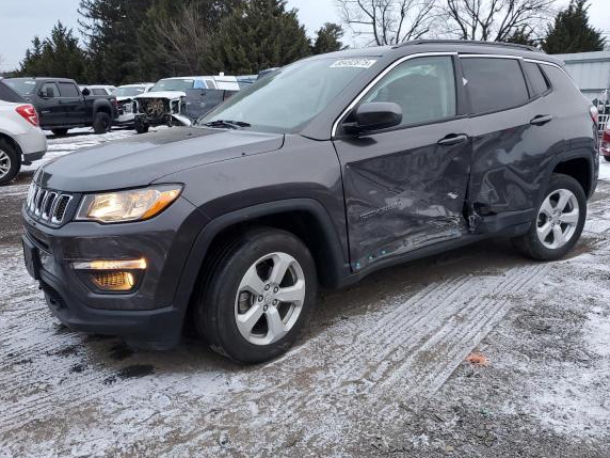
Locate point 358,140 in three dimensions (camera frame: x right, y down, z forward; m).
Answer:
(0.32, -0.52, 3.18)

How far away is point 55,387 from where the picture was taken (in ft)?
9.12

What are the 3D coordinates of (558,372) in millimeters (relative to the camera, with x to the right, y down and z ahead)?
(1324, 747, 2840)

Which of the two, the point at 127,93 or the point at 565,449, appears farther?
the point at 127,93

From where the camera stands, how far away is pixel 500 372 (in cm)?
285

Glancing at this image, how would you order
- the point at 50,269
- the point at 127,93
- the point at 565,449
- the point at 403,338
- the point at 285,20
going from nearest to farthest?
the point at 565,449 → the point at 50,269 → the point at 403,338 → the point at 127,93 → the point at 285,20

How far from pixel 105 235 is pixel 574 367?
248cm

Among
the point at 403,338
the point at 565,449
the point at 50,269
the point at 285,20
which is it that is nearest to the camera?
the point at 565,449

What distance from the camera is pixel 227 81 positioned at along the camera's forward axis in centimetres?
1742

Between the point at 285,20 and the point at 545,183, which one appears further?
the point at 285,20

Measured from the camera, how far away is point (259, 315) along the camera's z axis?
2881 millimetres

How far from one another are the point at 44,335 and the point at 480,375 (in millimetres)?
2558

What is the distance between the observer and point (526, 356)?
119 inches

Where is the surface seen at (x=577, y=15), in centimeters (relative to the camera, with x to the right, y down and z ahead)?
(1780, -1393, 3527)

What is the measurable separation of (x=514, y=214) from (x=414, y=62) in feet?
4.64

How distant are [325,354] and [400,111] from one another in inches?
56.9

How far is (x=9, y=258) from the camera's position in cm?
487

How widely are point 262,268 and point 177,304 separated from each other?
52 centimetres

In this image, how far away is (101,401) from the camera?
2.64 meters

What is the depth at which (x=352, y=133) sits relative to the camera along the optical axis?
315cm

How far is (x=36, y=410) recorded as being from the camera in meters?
2.58

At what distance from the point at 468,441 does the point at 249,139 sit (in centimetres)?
185

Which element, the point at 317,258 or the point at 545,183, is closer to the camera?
the point at 317,258
